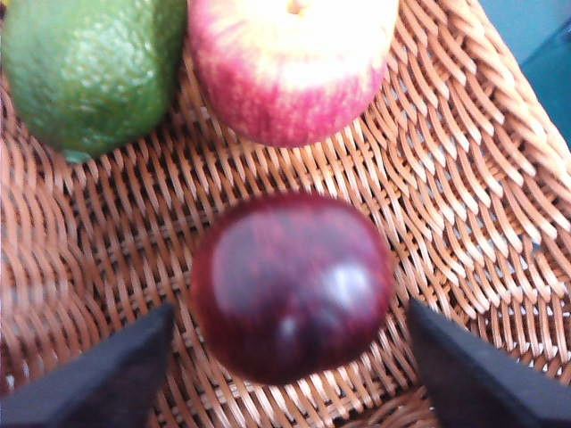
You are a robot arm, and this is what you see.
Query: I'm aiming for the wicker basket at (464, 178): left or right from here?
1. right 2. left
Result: 1
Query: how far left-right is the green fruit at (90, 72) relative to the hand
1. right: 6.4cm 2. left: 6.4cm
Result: 2
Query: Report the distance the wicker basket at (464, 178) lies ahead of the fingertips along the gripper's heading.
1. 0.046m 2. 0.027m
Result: 1
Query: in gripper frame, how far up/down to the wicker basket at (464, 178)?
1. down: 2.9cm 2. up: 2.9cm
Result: 2
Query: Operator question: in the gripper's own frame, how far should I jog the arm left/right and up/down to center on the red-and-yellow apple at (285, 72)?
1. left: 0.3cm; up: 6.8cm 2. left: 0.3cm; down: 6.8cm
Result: 1
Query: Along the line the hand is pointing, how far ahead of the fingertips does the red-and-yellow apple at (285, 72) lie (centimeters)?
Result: 2.1cm
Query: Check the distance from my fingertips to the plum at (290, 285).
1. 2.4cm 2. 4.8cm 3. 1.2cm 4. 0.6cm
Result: 1
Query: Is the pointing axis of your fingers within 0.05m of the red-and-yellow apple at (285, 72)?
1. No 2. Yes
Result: 1
